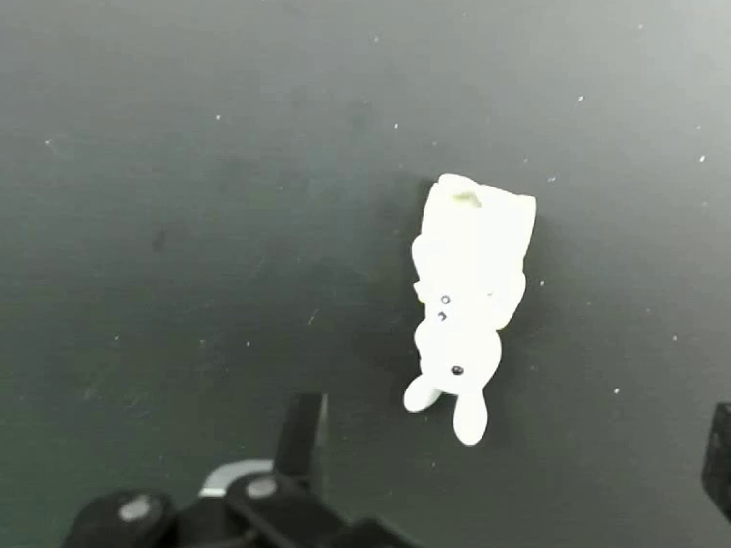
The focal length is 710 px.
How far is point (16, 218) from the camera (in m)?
0.278
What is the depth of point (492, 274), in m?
0.255
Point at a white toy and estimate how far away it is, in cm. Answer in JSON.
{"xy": [471, 252], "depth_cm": 25.8}
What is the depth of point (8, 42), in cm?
25.6
